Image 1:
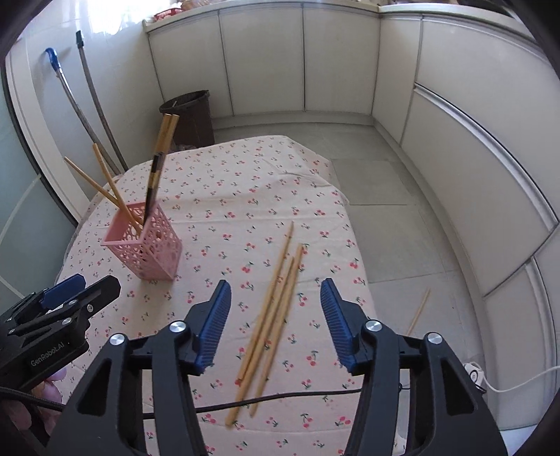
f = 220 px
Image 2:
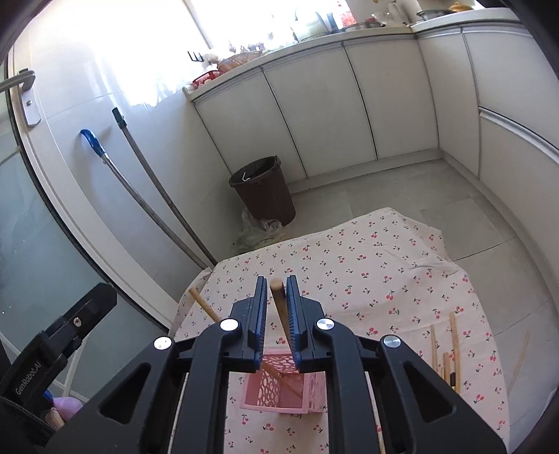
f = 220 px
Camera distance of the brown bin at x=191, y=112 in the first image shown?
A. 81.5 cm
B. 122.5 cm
A
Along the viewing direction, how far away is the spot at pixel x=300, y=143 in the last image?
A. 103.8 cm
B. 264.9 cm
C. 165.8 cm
A
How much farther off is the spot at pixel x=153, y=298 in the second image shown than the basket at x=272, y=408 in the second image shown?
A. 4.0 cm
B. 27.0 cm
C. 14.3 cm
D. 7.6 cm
B
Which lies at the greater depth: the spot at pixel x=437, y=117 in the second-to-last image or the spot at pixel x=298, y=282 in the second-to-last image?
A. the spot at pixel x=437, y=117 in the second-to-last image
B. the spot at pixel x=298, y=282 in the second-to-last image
A
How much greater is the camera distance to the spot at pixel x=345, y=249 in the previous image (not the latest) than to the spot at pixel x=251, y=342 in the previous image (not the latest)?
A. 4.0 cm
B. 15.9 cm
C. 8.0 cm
C
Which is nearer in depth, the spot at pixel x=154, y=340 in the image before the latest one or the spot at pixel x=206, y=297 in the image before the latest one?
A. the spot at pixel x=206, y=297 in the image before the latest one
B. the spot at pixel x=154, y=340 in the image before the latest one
B
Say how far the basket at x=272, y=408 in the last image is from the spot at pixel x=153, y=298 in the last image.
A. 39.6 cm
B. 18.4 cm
A
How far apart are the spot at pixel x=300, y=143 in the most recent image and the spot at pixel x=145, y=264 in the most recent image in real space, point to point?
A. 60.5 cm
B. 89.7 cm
B
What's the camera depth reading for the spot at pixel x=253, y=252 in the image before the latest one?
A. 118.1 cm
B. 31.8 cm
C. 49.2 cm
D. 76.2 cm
B
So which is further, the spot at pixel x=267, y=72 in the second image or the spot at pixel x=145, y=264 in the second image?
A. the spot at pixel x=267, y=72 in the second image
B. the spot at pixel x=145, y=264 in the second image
A
